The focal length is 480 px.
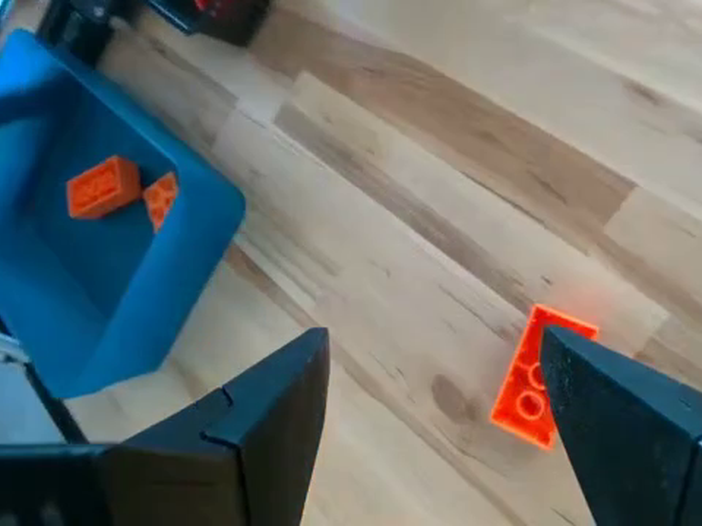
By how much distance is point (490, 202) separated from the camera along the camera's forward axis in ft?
0.870

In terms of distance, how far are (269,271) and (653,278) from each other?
0.237m

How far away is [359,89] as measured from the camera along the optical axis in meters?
0.316

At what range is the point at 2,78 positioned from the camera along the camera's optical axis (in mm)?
415

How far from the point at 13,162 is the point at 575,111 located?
0.477m

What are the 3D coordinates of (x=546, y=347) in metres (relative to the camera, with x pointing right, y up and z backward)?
(0.042, -0.018, -0.099)

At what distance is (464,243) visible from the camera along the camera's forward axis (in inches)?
10.68

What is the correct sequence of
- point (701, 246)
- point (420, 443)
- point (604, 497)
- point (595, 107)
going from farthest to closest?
point (420, 443)
point (595, 107)
point (701, 246)
point (604, 497)

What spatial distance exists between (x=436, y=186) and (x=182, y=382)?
24.3cm

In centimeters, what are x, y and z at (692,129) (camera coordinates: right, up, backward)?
(16.8, 6.6, -21.7)

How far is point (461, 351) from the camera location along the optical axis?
26.7 centimetres

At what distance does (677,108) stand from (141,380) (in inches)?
16.17

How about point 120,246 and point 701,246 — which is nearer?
point 701,246

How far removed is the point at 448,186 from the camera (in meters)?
0.279

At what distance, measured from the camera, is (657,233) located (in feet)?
0.726

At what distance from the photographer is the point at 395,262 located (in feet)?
0.958

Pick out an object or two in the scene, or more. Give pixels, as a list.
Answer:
- red-orange block (536,382)

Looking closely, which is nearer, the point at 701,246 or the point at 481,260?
the point at 701,246
